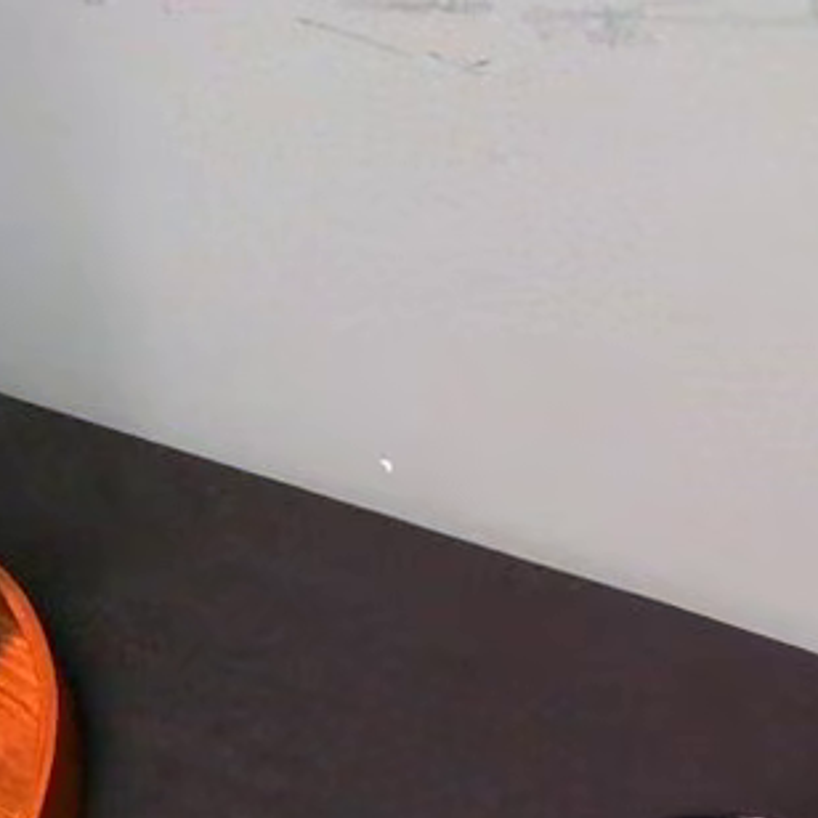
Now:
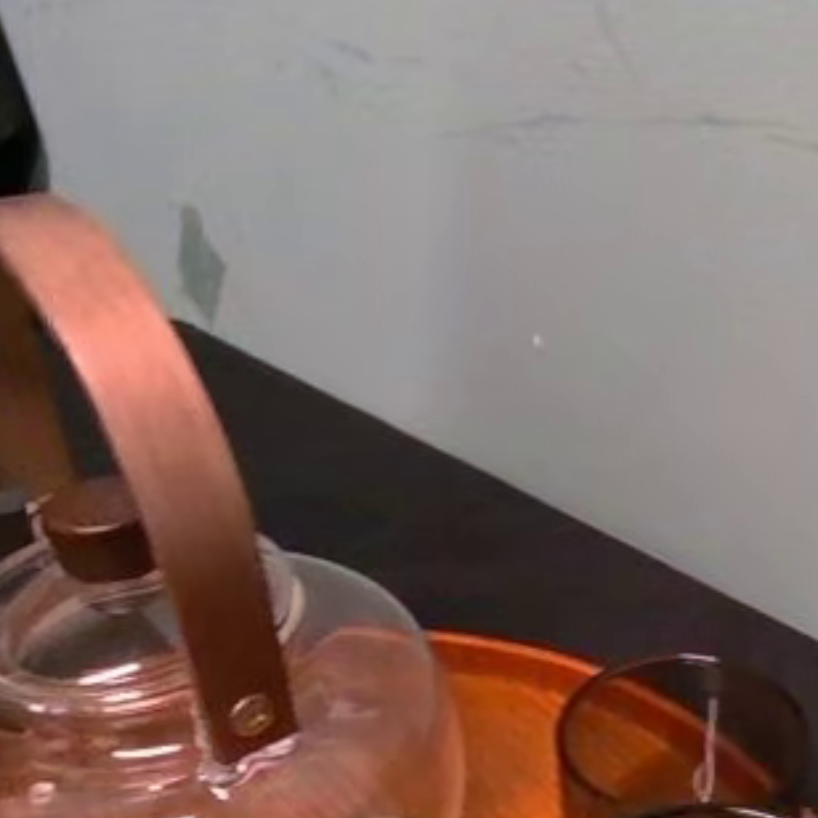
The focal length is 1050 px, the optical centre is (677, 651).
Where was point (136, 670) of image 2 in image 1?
out of view
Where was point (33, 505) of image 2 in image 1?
out of view
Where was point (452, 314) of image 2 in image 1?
out of view
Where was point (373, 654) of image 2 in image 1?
out of view
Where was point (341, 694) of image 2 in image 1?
out of view
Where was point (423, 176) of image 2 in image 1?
out of view
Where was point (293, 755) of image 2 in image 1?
out of view
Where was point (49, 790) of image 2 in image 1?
out of view
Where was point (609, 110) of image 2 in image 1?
out of view
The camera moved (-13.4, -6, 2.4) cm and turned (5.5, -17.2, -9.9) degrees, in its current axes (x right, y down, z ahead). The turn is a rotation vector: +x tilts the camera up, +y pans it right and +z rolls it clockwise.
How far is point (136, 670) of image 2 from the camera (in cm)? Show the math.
In image 1: out of view, so can't triangulate
Depth: about 23.6 cm
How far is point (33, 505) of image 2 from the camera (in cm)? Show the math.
In image 1: out of view, so can't triangulate
Depth: about 27.6 cm
